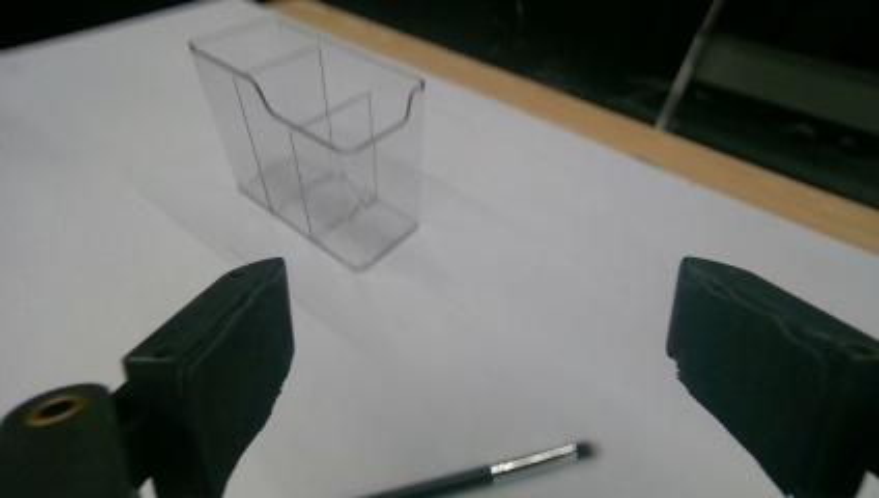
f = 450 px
Prompt: Give the pixel coordinates of the box.
Response: (312, 133)

Prompt: what depth is the brush at
In cm, please. Round it.
Response: It's about 20cm away.

